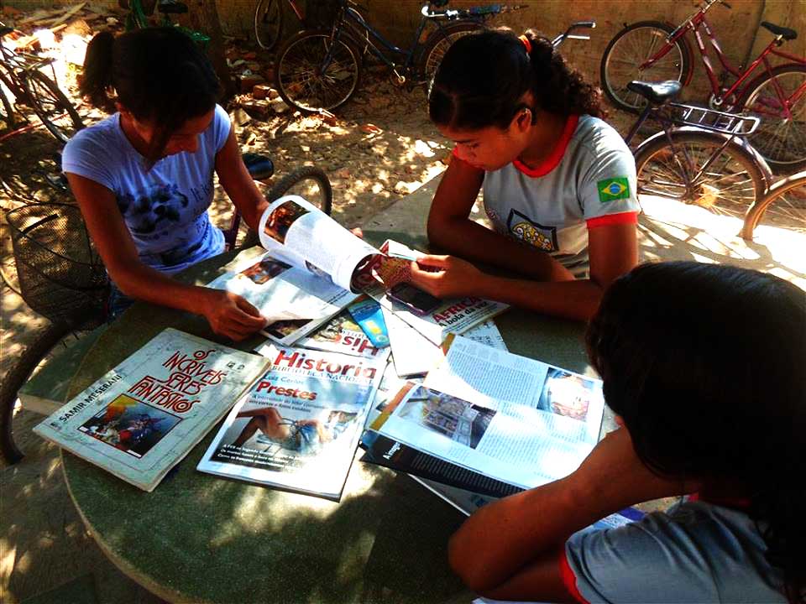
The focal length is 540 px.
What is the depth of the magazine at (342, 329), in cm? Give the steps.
Endpoints: (296, 343), (389, 355)
True span ~ 24.0 cm
Span in pixels = sqrt((389 - 296)**2 + (355 - 343)**2) = 94 px
Distance from the camera = focal length * true span / span in pixels = 540 * 24.0 / 94 = 137.9 cm
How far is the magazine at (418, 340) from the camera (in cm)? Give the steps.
Endpoints: (407, 312), (407, 378)
True span ~ 16.5 cm
Span in pixels = 378 - 312 = 66 px
Distance from the camera = focal length * true span / span in pixels = 540 * 16.5 / 66 = 135.0 cm
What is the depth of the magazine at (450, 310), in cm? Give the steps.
Endpoints: (379, 248), (491, 319)
True span ~ 35.9 cm
Span in pixels = sqrt((491 - 379)**2 + (319 - 248)**2) = 133 px
Distance from the camera = focal length * true span / span in pixels = 540 * 35.9 / 133 = 145.8 cm
